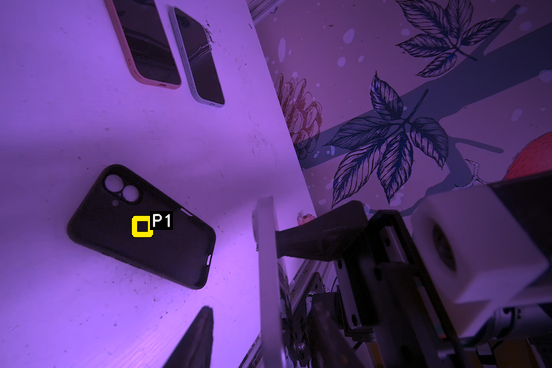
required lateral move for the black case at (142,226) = left
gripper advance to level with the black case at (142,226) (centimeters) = 12.8
